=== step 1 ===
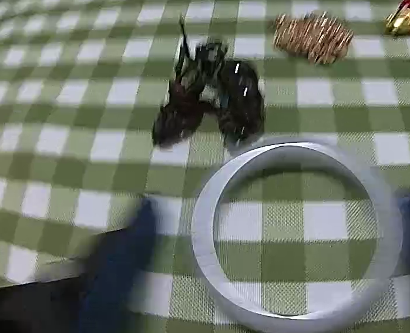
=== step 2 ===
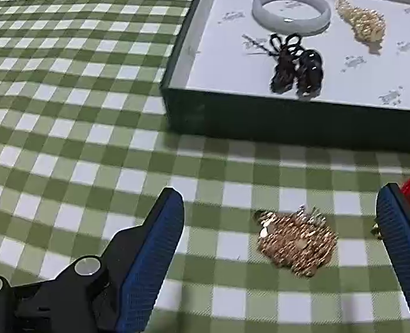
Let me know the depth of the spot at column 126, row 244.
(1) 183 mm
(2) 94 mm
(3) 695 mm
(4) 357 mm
(2)

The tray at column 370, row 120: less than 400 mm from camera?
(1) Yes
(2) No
(1)

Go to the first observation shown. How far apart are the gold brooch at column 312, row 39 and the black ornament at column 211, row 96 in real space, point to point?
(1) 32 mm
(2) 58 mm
(2)

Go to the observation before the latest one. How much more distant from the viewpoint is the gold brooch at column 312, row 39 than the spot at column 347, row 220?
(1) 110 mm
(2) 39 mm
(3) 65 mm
(2)

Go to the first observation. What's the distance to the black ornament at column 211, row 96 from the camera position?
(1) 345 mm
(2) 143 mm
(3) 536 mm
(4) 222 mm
(2)

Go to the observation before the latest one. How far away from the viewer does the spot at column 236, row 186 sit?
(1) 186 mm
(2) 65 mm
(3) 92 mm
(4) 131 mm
(4)

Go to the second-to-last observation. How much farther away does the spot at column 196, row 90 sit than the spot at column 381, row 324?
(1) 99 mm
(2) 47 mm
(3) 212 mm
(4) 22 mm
(2)

